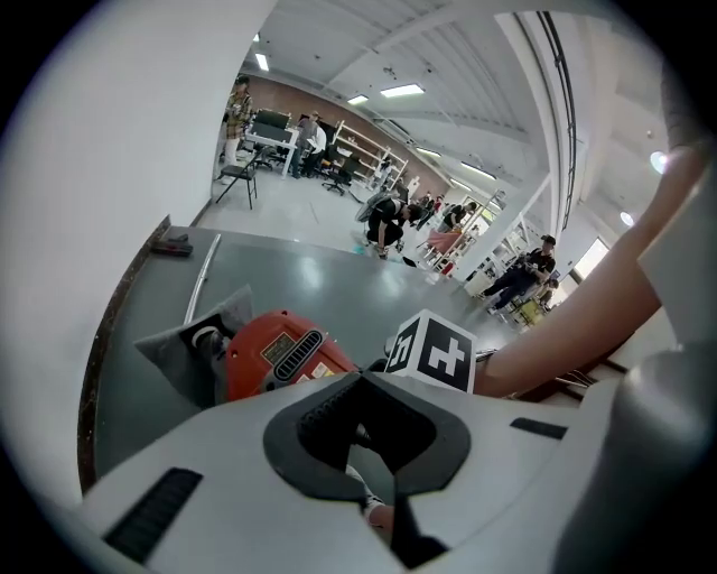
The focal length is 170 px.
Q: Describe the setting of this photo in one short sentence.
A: It is a large, bright indoor workspace with white walls, desks, shelves and several people.
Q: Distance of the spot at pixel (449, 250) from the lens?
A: 311 centimetres.
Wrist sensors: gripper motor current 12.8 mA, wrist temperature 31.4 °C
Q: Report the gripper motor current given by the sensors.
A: 12.8 mA
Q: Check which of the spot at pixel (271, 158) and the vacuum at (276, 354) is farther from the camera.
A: The spot at pixel (271, 158).
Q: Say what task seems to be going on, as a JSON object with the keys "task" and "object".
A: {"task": "handling or reaching for an object on a grey surface with a gripper", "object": "red device with a black vent and a grey end"}
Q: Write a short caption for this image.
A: Gripper's fisheye view of a busy workshop
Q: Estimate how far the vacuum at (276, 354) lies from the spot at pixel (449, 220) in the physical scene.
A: 438 centimetres.
